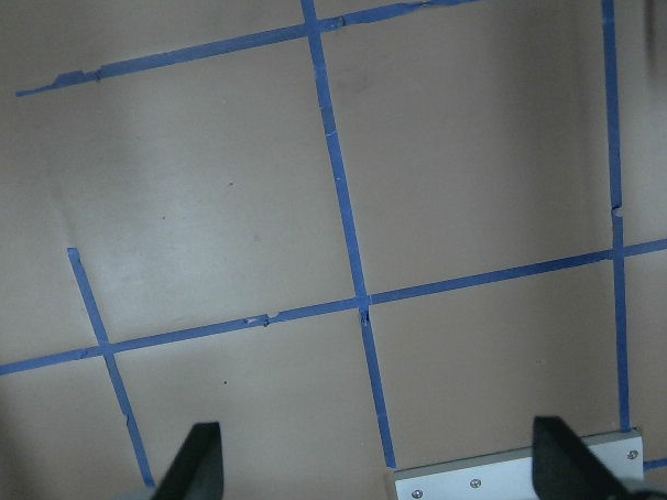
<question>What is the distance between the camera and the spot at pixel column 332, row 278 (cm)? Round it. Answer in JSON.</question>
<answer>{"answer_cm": 47}</answer>
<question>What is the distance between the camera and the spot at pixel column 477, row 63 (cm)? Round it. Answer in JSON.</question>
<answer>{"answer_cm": 42}</answer>
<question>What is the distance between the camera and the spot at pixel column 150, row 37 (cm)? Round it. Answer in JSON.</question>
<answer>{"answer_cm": 41}</answer>
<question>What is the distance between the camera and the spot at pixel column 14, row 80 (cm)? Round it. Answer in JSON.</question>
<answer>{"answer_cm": 42}</answer>
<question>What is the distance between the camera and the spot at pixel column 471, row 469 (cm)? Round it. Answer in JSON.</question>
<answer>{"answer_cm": 52}</answer>
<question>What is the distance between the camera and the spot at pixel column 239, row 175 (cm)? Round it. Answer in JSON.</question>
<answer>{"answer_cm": 44}</answer>
